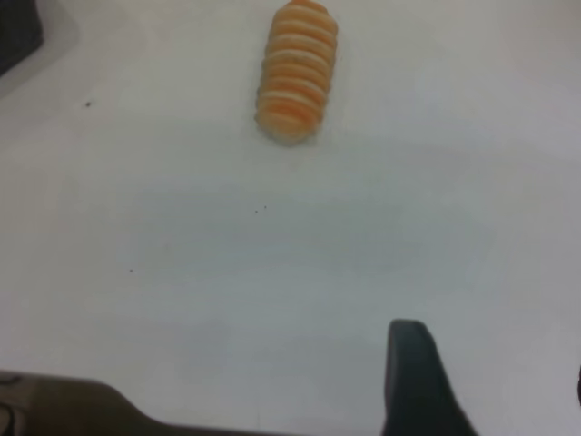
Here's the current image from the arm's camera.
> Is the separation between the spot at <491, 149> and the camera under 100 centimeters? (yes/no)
yes
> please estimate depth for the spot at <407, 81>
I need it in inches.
approximately 20.6 inches
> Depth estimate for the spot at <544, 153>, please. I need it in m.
approximately 0.489 meters
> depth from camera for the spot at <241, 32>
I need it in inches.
approximately 21.6 inches
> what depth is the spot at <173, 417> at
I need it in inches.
approximately 15.6 inches
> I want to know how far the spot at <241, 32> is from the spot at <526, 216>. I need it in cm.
approximately 31.7 centimeters
